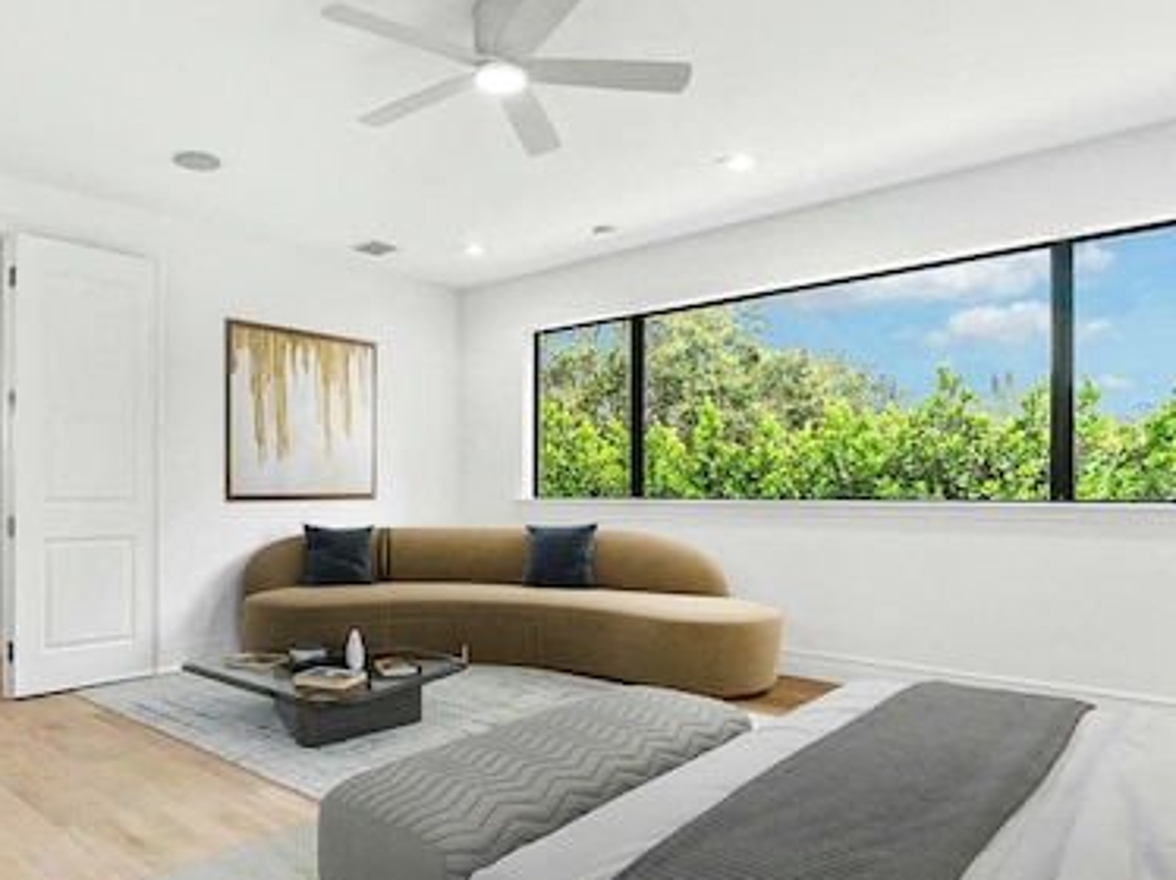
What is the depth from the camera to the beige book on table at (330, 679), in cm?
343.2
